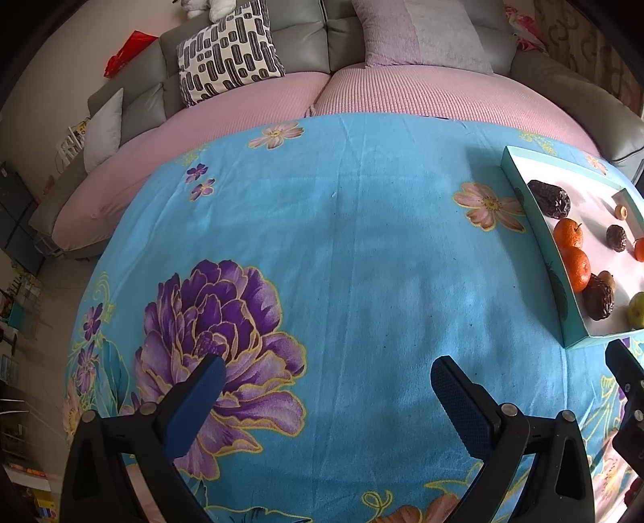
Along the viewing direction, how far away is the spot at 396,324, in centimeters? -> Depth: 16.4 centimeters.
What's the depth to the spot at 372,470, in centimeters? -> 11.8 centimeters, roughly.
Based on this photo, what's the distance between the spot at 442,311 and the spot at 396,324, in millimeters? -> Roughly 35 millimeters in a straight line.
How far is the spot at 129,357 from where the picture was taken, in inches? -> It's about 7.4 inches away.
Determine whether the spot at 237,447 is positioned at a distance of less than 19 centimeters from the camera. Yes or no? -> yes
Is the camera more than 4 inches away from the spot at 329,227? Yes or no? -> yes
